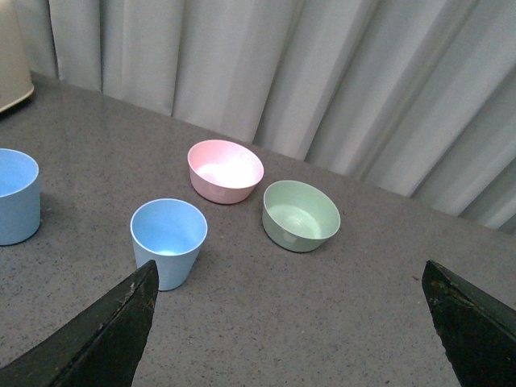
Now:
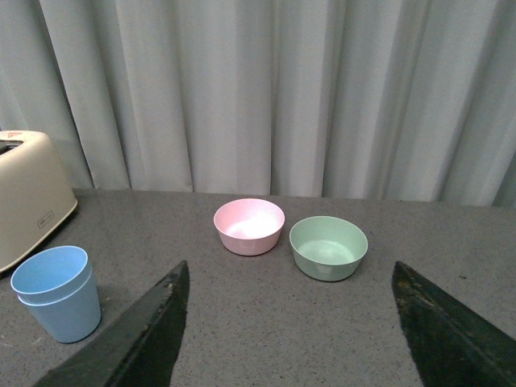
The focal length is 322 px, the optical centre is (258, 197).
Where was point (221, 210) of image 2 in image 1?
[198, 146]
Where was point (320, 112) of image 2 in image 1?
[332, 71]
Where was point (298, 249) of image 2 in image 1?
[269, 210]
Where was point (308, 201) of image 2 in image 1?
[289, 162]
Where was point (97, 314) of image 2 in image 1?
[36, 223]
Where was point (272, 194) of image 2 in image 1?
[254, 144]
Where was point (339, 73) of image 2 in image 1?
[365, 34]
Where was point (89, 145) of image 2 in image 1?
[61, 25]
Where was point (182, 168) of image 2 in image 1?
[166, 86]
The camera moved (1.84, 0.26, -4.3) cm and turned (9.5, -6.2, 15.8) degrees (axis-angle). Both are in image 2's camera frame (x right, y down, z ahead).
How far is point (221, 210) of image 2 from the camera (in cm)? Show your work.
Same point in image 1: (198, 146)
Lens distortion: small
With the camera's turn undone = (198, 146) rotated by (-9.5, 6.2, -15.8) degrees = (229, 213)
Parallax in x = 229 − 221 = 8 px, too small to triangulate
Depth ≈ 57.1 cm
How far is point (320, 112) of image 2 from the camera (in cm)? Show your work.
Same point in image 1: (332, 71)
Lens distortion: small
With the camera's turn undone = (332, 71) rotated by (-9.5, 6.2, -15.8) degrees = (335, 107)
Parallax in x = 335 − 320 = 15 px
Pixels from centre = 335 − 258 = 77 px
Depth = (focal length × move right − pixels from centre × move ahead) ÷ parallax = (322 × 1.84 − 77 × (-4.3)) ÷ 15 = (592.48 − (-331.1)) ÷ 15 = 923.58 ÷ 15 = 61.6 cm
